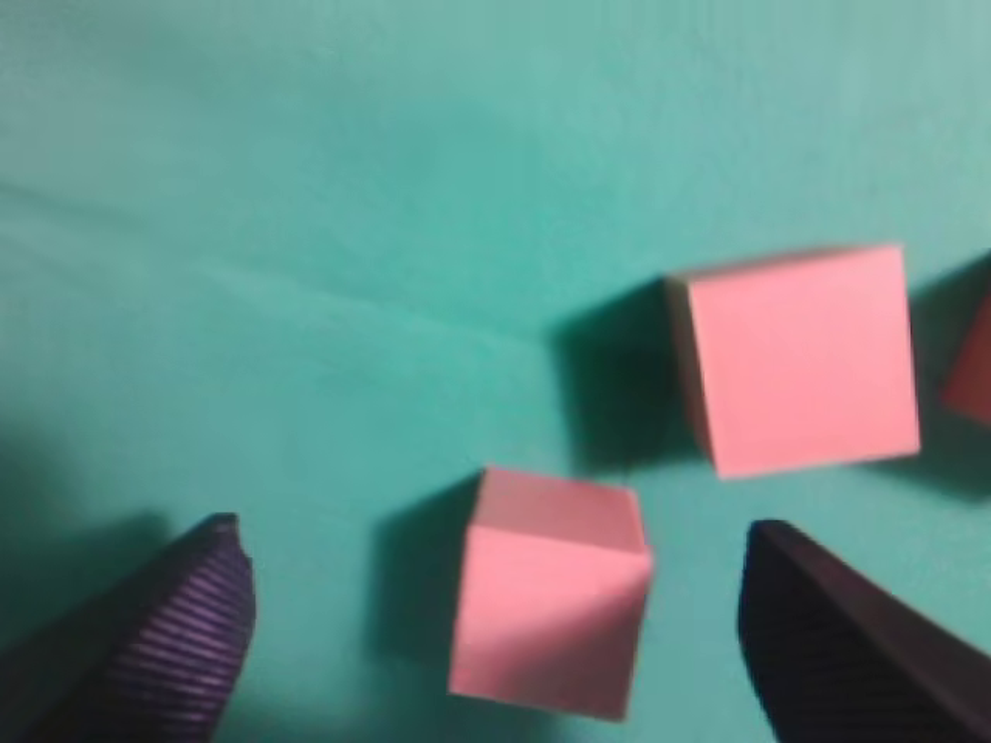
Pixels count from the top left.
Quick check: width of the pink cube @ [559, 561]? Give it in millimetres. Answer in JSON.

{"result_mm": 31}

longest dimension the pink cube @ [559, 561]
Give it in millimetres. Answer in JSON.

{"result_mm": 44}

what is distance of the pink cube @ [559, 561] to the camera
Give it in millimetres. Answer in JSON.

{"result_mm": 130}

